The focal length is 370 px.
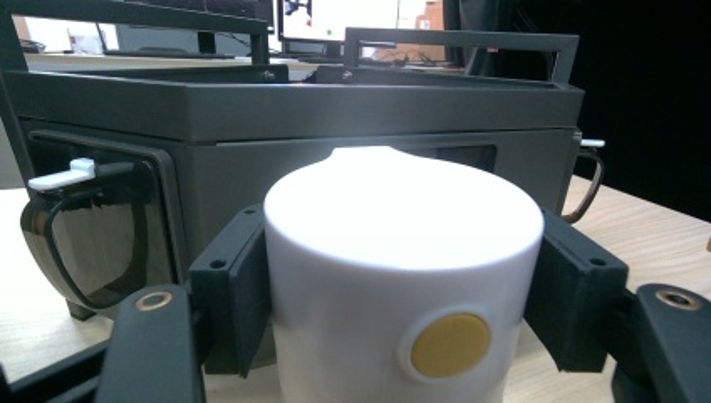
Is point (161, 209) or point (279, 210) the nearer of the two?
point (279, 210)

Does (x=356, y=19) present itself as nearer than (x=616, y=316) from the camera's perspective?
No

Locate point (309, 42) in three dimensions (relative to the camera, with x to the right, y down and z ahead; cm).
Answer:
(-22.2, -76.6, 174.9)

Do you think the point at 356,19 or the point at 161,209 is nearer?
the point at 161,209

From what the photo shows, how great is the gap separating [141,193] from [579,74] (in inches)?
61.44

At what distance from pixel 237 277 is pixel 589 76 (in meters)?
1.573

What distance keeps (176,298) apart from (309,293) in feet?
0.081

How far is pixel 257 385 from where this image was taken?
19.6 centimetres

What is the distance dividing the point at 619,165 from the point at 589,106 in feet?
0.776

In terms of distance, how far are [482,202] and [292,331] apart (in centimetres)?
4.9

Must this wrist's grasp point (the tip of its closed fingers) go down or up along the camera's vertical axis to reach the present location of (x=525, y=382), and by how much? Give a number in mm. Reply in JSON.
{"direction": "down", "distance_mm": 94}

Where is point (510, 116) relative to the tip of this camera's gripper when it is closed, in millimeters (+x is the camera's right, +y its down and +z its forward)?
(77, -55, 89)

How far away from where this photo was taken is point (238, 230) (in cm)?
8.5

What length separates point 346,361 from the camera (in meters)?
0.069

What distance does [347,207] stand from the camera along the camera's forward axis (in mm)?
77

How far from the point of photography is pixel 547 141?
22.2cm

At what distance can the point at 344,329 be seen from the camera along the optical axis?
0.066 m

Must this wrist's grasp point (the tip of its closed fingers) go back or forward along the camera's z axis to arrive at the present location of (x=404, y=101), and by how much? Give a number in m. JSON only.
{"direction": "forward", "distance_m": 0.059}

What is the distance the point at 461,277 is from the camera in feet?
0.200

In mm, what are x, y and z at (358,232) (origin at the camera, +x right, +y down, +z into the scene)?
(0, 6, 68)

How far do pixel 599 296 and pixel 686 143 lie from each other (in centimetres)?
141.0

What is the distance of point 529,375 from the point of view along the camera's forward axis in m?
0.208

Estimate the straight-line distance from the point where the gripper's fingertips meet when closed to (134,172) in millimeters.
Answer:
108

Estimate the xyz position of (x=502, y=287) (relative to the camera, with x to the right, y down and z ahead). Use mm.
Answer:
(27, 15, 66)

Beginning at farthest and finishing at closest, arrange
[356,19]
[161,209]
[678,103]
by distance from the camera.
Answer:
[356,19] → [678,103] → [161,209]

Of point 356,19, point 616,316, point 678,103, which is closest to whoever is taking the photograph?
point 616,316

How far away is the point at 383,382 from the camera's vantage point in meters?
0.068
